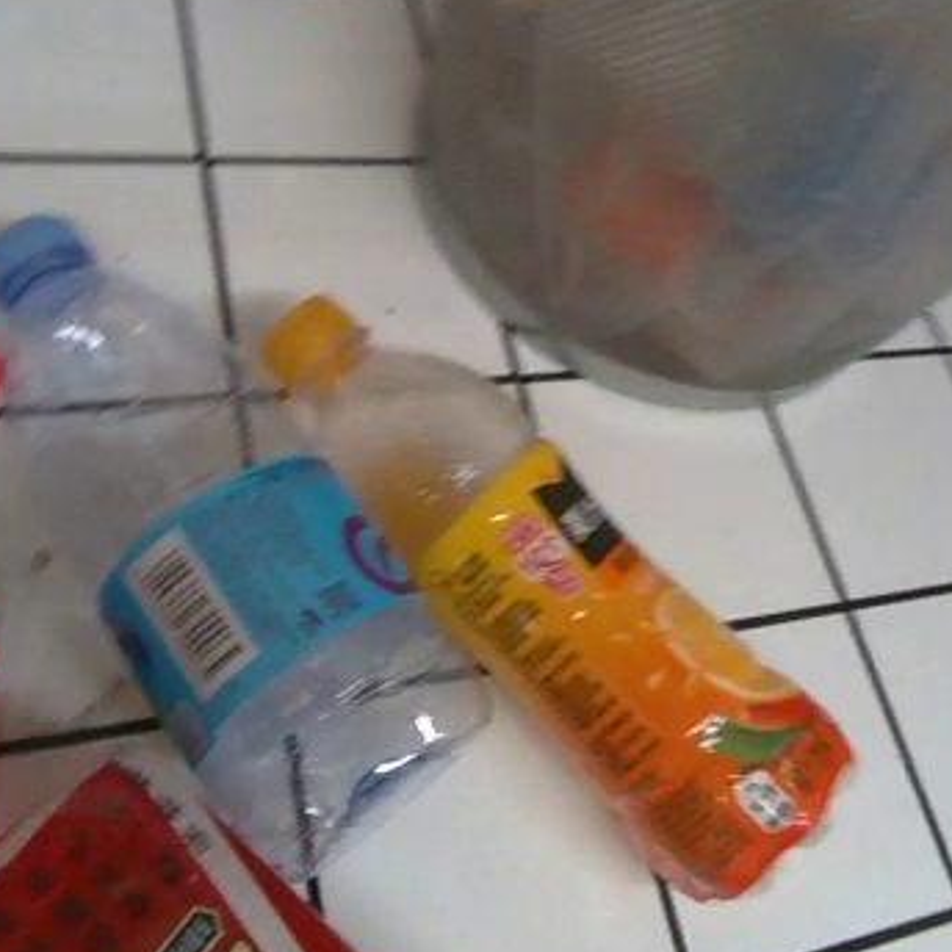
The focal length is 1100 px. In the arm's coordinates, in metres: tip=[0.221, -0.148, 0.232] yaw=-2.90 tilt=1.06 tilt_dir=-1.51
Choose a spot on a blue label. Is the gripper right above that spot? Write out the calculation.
Blue label: pixel (269, 563)
Spot straight below the gripper: (253, 937)
Gap right in the picture ≈ -0.007 m
Gap up in the picture ≈ 0.078 m
Picture right, in the arm's axes = (cos(yaw), sin(yaw)) = (cos(-2.90), sin(-2.90)) = (-0.971, -0.239)
Picture up, in the arm's axes = (-sin(yaw), cos(yaw)) = (0.239, -0.971)
Move = gap right · picture right + gap up · picture up = -0.007 · (-0.971, -0.239) + 0.078 · (0.239, -0.971) = (0.025, -0.074) m
New position = tip + move = (0.221, -0.148) + (0.025, -0.074) = (0.246, -0.222) m
Length of the move = √(0.025² + (-0.074)²) = 0.078 m
Lined up (within 0.02 m)? 0.078 ≥ 0.02, so no
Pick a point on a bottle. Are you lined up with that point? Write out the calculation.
Bottle: pixel (720, 762)
Spot straight below the gripper: (253, 937)
Gap right in the picture ≈ 0.114 m
Gap up in the picture ≈ 0.045 m
Picture right, in the arm's axes = (cos(yaw), sin(yaw)) = (cos(-2.90), sin(-2.90)) = (-0.971, -0.239)
Picture up, in the arm's axes = (-sin(yaw), cos(yaw)) = (0.239, -0.971)
Move = gap right · picture right + gap up · picture up = 0.114 · (-0.971, -0.239) + 0.045 · (0.239, -0.971) = (-0.100, -0.071) m
New position = tip + move = (0.221, -0.148) + (-0.100, -0.071) = (0.121, -0.219) m
Length of the move = √((-0.100)² + (-0.071)²) = 0.123 m
Lined up (within 0.02 m)? 0.123 ≥ 0.02, so no
